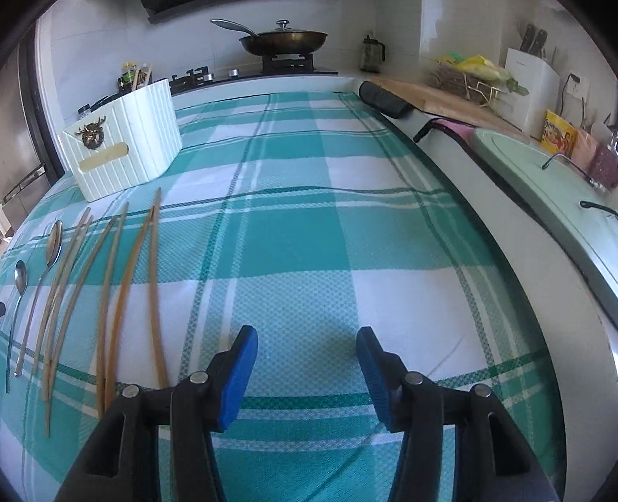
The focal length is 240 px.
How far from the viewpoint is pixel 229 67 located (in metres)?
0.902

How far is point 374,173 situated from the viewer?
244 mm

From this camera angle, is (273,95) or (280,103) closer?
(280,103)

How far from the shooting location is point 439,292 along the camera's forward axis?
0.463ft

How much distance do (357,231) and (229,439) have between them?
0.160 m

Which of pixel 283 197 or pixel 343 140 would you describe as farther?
pixel 343 140

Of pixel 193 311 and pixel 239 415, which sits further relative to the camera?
pixel 193 311

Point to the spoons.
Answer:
(20, 276)

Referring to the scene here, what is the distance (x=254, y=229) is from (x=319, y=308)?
85 millimetres

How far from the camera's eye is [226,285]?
0.492 feet

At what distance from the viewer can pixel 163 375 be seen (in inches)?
4.16

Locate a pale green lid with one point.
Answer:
(546, 171)

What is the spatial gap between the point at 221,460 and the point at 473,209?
0.278 m

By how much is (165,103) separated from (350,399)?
39.0 cm

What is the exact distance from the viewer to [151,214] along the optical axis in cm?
20.6

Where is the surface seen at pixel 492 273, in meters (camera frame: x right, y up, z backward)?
(0.141, -0.014, -0.147)

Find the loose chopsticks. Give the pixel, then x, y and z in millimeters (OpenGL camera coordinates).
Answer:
[107,285], at (-164, -25, -146)

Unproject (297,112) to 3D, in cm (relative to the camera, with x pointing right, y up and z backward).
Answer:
(-2.2, 28.1, -43.1)

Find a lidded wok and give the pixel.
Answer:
(284, 39)

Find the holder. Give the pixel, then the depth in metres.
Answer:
(125, 148), 0.216 metres

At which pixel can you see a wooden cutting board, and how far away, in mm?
[440,100], 269 mm

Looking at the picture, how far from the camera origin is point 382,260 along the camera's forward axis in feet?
0.529

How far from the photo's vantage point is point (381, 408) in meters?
0.069
